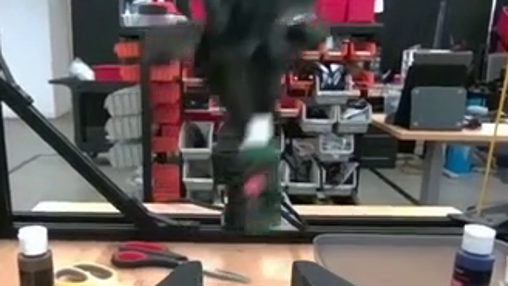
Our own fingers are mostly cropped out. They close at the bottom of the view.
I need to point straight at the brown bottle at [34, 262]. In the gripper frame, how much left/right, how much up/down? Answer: Go 0.168m to the left and 0.175m down.
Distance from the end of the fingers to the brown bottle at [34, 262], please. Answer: I estimate 0.409m.
